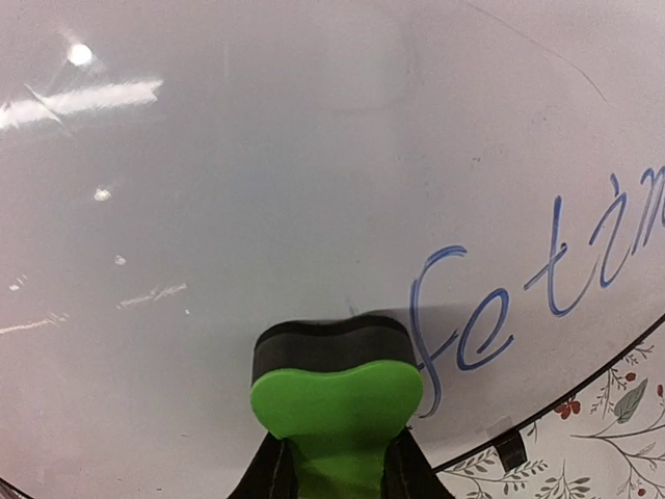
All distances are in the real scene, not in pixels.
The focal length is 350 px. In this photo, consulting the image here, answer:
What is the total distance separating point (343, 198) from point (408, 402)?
4.6cm

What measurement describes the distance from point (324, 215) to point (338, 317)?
2.6cm

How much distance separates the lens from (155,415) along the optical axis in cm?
9.2

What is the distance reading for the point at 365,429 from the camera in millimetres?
73

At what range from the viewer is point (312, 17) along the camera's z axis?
53mm

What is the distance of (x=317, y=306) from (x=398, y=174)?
0.036 metres

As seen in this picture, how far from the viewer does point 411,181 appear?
72 mm

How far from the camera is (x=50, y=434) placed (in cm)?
9.6

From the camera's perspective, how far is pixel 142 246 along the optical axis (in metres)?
0.072

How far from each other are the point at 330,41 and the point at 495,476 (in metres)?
0.214

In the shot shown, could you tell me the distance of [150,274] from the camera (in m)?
0.075

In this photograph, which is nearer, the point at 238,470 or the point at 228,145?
the point at 228,145

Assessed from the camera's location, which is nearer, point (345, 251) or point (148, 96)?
point (148, 96)

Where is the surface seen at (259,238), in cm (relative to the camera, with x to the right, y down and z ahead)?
(-1.6, -0.2, 7.4)

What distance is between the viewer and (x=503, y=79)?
0.208ft

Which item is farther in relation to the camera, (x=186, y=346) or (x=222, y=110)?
(x=186, y=346)

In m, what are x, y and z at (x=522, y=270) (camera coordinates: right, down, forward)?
(0.051, 0.006, 0.087)

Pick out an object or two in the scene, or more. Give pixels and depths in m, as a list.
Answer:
- green eraser (336,400): 0.070 m
- whiteboard (260,177): 0.068 m
- flowered table (613,431): 0.148 m
